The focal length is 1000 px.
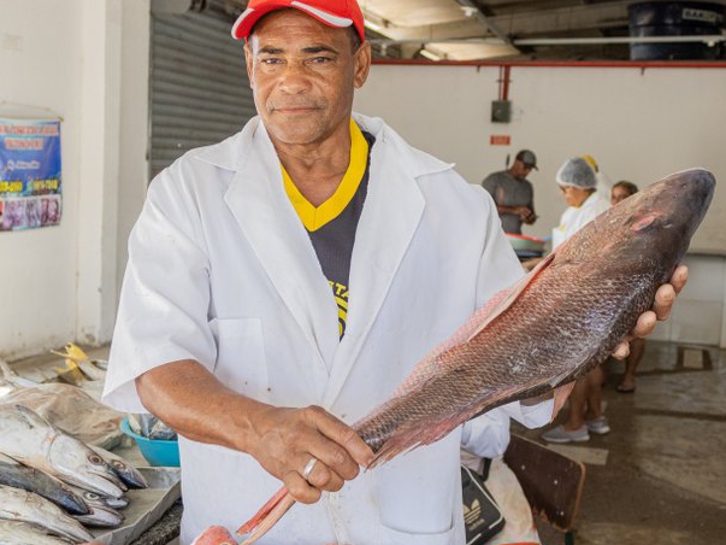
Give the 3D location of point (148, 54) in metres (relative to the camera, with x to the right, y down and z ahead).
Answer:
(-2.08, -2.11, 9.66)

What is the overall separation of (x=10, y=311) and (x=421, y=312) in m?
6.72

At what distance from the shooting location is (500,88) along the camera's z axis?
45.3 ft

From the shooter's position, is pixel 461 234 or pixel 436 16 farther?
pixel 436 16

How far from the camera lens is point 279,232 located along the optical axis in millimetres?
2055

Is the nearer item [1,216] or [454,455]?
[454,455]

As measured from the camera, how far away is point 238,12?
1229 centimetres

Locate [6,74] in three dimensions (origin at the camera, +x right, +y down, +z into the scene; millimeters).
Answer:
(-2829, -1572, 7881)

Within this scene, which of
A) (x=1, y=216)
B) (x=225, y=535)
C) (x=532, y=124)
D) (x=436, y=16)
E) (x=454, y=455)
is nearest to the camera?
(x=225, y=535)

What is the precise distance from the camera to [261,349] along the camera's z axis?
6.70 feet

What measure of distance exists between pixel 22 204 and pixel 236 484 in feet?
21.9

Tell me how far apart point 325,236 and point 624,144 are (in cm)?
1210

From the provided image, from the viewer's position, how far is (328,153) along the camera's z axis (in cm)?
217

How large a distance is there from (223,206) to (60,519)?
2.69ft

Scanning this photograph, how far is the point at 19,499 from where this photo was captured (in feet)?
7.48

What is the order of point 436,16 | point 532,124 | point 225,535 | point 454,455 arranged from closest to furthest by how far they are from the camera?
1. point 225,535
2. point 454,455
3. point 532,124
4. point 436,16

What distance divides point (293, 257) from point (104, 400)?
47 cm

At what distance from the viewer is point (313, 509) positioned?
2.08 meters

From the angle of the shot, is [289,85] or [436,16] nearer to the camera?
[289,85]

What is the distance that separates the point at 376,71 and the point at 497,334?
1295 cm

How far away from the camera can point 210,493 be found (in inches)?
83.5

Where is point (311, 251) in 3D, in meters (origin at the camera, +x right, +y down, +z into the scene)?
(-0.11, -0.04, 2.08)

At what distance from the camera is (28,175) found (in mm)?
8198
